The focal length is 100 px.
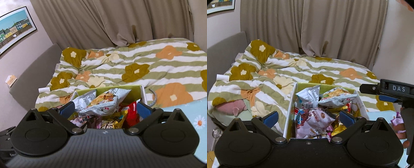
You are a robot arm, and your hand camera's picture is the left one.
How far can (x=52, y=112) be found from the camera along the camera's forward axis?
0.08 metres

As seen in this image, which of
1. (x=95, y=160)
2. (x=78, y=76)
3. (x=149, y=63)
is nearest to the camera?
(x=95, y=160)

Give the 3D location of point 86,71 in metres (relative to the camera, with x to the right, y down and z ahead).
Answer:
(-0.208, -0.098, 1.053)

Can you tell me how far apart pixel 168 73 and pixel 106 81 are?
508mm

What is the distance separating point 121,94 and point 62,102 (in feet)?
2.17

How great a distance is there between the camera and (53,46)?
4.270ft

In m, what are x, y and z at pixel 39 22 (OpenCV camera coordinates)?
(-1.066, -0.946, 1.098)

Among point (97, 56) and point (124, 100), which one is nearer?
point (124, 100)

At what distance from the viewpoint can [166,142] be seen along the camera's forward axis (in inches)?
1.52

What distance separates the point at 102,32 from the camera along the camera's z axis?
1.21m

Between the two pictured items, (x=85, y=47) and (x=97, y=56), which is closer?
(x=97, y=56)

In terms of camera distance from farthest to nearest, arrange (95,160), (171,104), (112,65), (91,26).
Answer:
(91,26) → (112,65) → (171,104) → (95,160)

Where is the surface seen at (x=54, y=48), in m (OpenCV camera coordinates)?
(-0.798, -0.505, 1.321)

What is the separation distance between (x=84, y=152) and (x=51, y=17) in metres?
1.65

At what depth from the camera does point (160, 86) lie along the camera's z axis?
1.887 ft

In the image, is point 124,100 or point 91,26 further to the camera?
point 91,26

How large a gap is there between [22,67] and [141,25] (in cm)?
157.4

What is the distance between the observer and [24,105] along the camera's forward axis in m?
0.79

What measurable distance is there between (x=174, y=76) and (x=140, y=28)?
767 mm

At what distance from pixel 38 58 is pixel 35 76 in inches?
10.39

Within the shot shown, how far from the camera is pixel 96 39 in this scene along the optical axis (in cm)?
131.3

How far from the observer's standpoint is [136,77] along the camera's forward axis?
28.60 inches

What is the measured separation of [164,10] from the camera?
0.78 m
